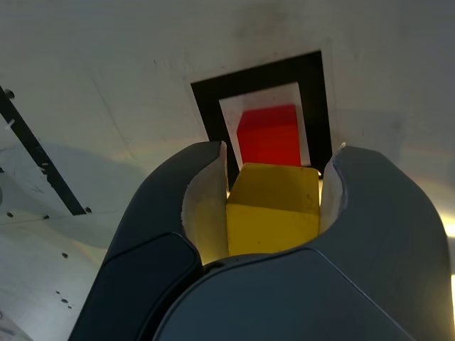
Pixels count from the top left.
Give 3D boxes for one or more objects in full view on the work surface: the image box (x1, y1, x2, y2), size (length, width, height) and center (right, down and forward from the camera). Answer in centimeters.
red cube: [237, 104, 301, 166], [3.9, 2.9, 4.2], [3.1, -2.6, 20.3] cm

